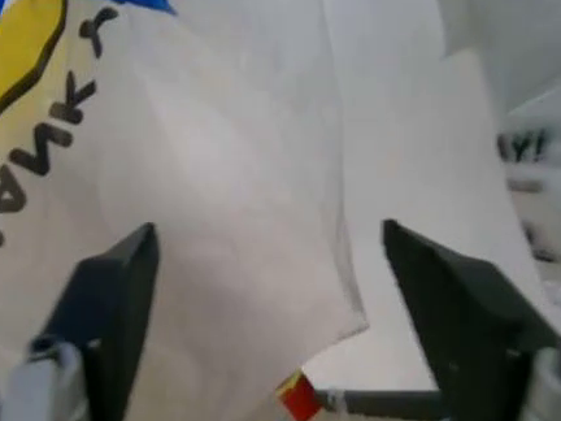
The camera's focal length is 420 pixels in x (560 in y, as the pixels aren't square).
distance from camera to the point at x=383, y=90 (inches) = 16
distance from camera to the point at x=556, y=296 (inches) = 14
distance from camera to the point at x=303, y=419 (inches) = 41
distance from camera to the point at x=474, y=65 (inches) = 13
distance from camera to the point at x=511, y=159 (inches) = 13
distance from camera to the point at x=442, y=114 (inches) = 15
